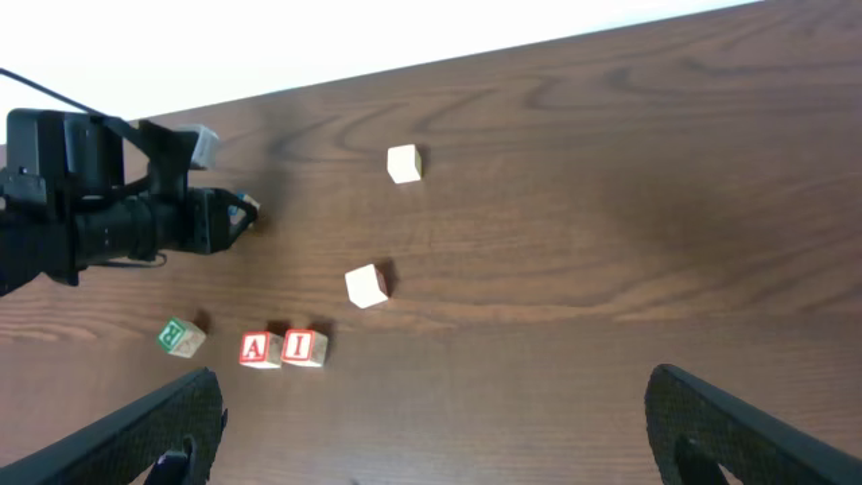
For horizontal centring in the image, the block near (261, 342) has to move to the right.
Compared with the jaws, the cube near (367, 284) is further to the left in the image.
